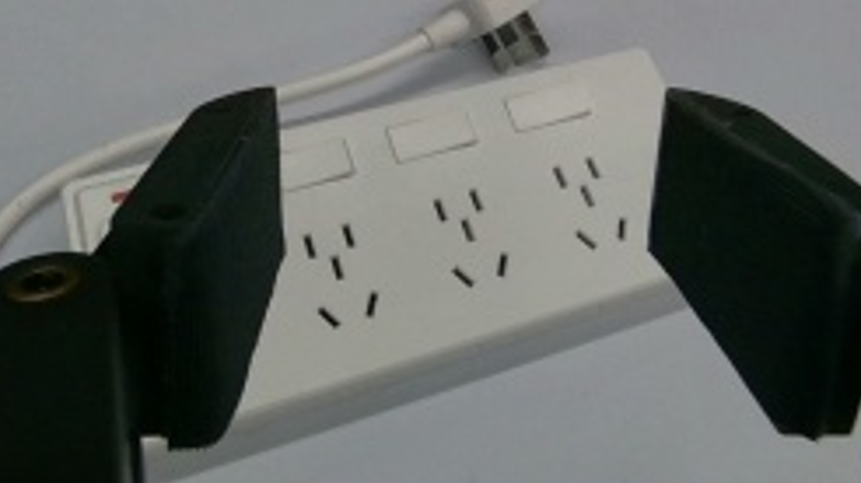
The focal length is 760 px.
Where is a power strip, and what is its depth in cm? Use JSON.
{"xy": [470, 194], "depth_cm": 25.3}
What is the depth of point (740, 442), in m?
0.25
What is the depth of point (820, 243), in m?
0.08
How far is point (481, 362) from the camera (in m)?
0.24
